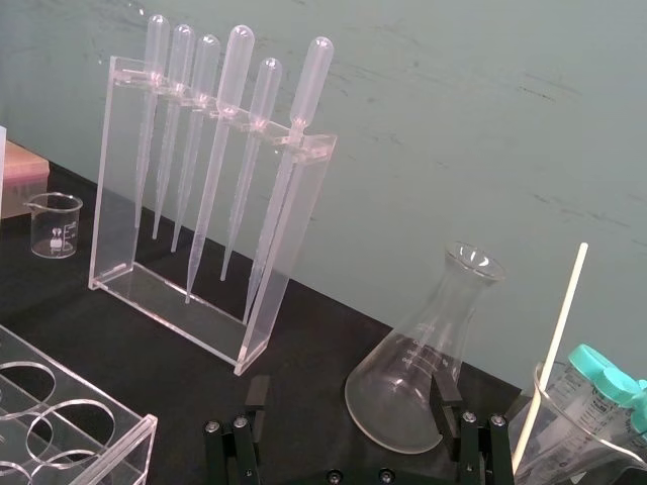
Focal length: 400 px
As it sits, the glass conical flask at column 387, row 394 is 144 millimetres tall.
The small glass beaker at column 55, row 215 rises 49 millimetres from the work surface.
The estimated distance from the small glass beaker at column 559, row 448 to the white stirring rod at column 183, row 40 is 346 millimetres.
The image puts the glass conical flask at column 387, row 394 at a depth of 276 millimetres.
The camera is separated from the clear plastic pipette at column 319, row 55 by 227 millimetres.
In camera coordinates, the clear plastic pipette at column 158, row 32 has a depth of 258 millimetres.
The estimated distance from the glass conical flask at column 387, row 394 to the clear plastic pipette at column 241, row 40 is 245 millimetres.
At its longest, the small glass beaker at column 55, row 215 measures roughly 60 millimetres.
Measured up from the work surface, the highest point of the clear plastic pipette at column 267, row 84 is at 215 millimetres.
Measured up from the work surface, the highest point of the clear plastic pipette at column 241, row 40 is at 226 millimetres.
